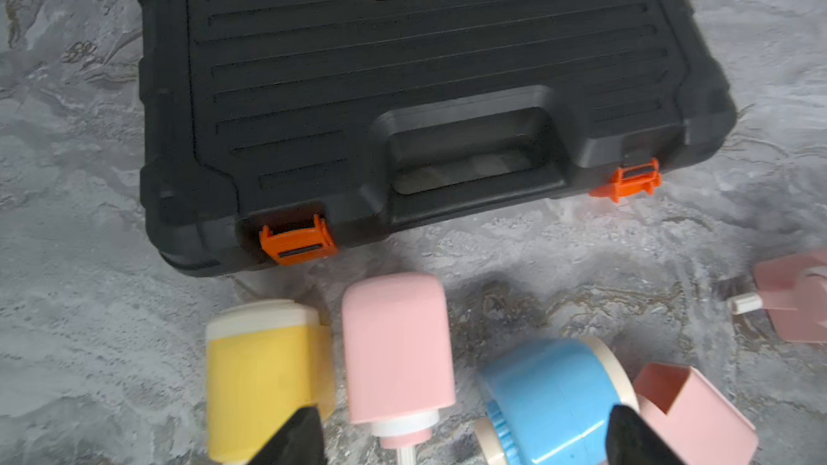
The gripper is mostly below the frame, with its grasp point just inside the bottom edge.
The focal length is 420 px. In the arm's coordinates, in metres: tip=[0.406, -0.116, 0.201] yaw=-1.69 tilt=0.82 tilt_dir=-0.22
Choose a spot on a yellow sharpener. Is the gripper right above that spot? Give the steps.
Yellow sharpener: pixel (272, 364)
Going straight down, the gripper lands at: (441, 393)
Offset right in the picture: about -0.079 m
Offset up in the picture: about 0.013 m
Picture right, in the arm's axes = (cos(yaw), sin(yaw)) = (cos(-1.69), sin(-1.69)) = (-0.119, -0.993)
Picture up, in the arm's axes = (-sin(yaw), cos(yaw)) = (0.993, -0.119)
Move = offset right * picture right + offset up * picture up = -0.079 * (-0.119, -0.993) + 0.013 * (0.993, -0.119) = (0.022, 0.077) m
Goal = tip + move = (0.406, -0.116) + (0.022, 0.077) = (0.428, -0.039) m
Length of the move = sqrt(0.022^2 + 0.077^2) = 0.080 m
Lined up (within 0.02 m)? 0.080 >= 0.02, so no
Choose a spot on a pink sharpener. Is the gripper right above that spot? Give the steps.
Pink sharpener: pixel (399, 369)
Going straight down, the gripper lands at: (441, 393)
Offset right in the picture: about -0.020 m
Offset up in the picture: about 0.010 m
Picture right, in the arm's axes = (cos(yaw), sin(yaw)) = (cos(-1.69), sin(-1.69)) = (-0.119, -0.993)
Picture up, in the arm's axes = (-sin(yaw), cos(yaw)) = (0.993, -0.119)
Move = offset right * picture right + offset up * picture up = -0.020 * (-0.119, -0.993) + 0.010 * (0.993, -0.119) = (0.012, 0.019) m
Goal = tip + move = (0.406, -0.116) + (0.012, 0.019) = (0.418, -0.097) m
Length of the move = sqrt(0.012^2 + 0.019^2) = 0.022 m
Lined up (within 0.02 m)? 0.022 >= 0.02, so no
